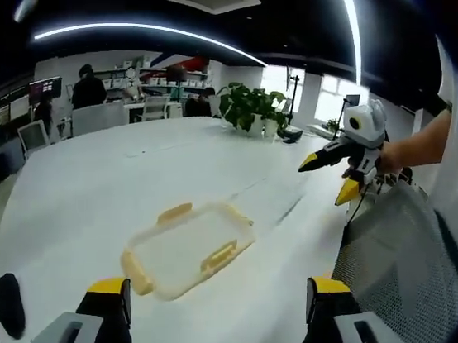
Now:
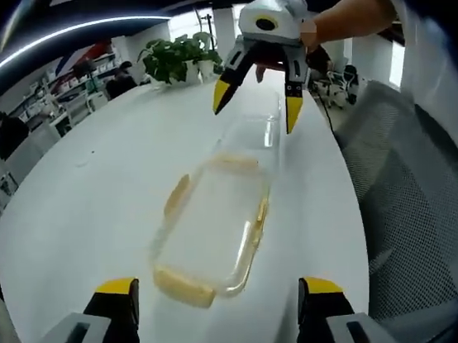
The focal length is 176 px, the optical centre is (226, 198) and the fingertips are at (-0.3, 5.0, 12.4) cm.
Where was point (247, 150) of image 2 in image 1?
[252, 210]
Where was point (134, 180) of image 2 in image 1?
[157, 189]
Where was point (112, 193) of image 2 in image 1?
[137, 189]
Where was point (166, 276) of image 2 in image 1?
[129, 257]
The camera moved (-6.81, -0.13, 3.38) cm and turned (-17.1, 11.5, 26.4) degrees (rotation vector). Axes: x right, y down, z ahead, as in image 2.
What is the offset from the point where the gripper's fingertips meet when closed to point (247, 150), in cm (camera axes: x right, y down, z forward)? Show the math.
Same point in image 1: (252, 210)
Lens distortion: small
Without the rotation = (252, 210) rotated by (17.1, -11.5, -26.4) degrees = (208, 153)
Disparity in x = 208 - 247 = -39 px
Pixels from centre = 208 - 226 = -18 px
Depth = (focal length * move right - pixels from centre * move ahead) / disparity = (176 * (-6.81) - (-18) * 3.38) / (-39) = (-1198.56 - (-60.84)) / (-39) = -1137.72 / (-39) = 29.2 cm
Right of the camera ≈ 3.6 cm
Down from the camera ≈ -8.2 cm
From the fingertips = (right, down, depth) - fingertips = (3.6, -8.2, 29.2) - (-0.3, 5.0, 12.4) = (3.9, -13.2, 16.8) cm
Between the fingers? no
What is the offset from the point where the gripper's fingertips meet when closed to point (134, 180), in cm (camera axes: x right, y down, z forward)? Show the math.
Same point in image 1: (157, 189)
Lens distortion: too large to triangulate
Estimated depth ≈ 26.8 cm
Right of the camera ≈ -15.7 cm
Down from the camera ≈ -3.1 cm
From the fingertips = (right, down, depth) - fingertips = (-15.7, -3.1, 26.8) - (-0.3, 5.0, 12.4) = (-15.4, -8.1, 14.4) cm
Between the fingers? no
